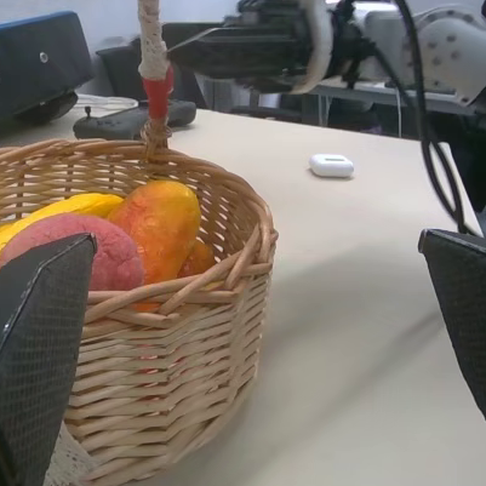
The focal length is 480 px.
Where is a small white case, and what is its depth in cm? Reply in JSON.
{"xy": [327, 165], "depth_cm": 60.7}
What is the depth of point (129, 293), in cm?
17.4
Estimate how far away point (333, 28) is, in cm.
31.4
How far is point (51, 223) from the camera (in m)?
0.22
